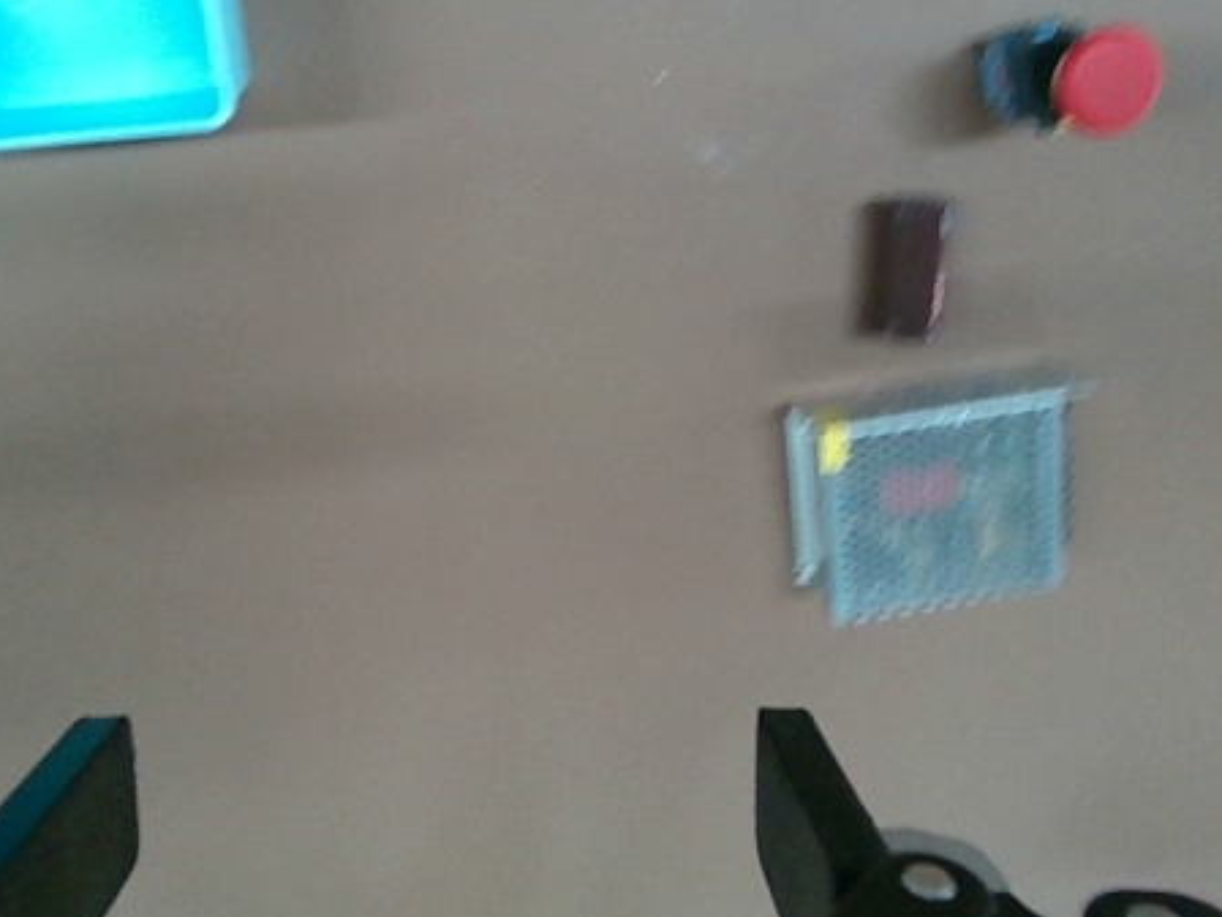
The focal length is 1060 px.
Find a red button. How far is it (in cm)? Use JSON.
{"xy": [1111, 74], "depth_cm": 38.3}
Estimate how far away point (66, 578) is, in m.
0.504
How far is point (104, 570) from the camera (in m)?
0.504
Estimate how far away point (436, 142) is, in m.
0.451
